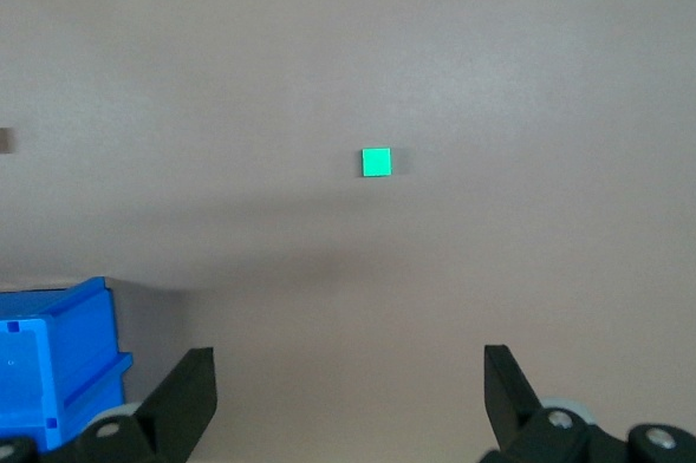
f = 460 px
Is the green cube positioned less than 0.74 m from the arm's fingertips? True or false?
Answer: true
